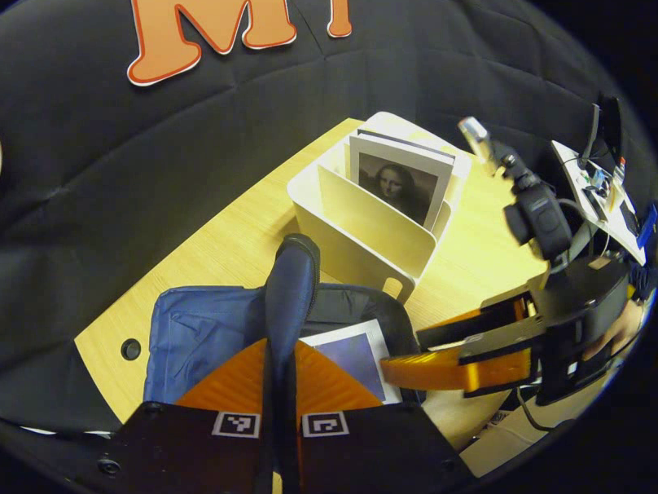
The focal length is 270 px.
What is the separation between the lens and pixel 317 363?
0.383ft

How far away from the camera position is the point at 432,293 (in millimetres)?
450

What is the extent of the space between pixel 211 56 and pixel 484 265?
0.659m

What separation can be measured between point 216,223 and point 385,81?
37.26 inches

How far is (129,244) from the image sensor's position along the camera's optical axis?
0.376 metres

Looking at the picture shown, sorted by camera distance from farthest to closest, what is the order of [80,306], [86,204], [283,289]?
[80,306] → [86,204] → [283,289]

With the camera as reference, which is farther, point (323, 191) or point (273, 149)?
point (273, 149)

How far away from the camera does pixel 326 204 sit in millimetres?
463

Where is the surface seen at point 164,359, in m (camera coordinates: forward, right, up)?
(0.281, -0.218, -0.186)

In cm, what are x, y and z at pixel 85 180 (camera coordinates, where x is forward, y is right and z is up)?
(22.7, -32.4, 10.3)

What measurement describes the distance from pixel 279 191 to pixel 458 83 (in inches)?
38.22

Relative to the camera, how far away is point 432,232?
476mm

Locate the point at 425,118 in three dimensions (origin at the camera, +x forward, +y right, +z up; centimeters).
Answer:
(106.5, 50.7, 67.9)

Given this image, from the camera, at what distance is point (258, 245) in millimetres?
531

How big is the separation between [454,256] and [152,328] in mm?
557

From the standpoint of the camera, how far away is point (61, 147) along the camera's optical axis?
0.164 meters

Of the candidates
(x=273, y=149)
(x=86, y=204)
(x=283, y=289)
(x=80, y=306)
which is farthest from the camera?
(x=273, y=149)

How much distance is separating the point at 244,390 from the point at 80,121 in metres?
0.363

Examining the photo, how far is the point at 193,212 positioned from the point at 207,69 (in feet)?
1.085

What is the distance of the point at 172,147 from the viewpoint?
335 mm

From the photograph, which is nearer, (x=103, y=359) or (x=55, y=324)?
(x=55, y=324)

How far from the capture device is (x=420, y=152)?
325 mm

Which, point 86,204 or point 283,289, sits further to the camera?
point 86,204
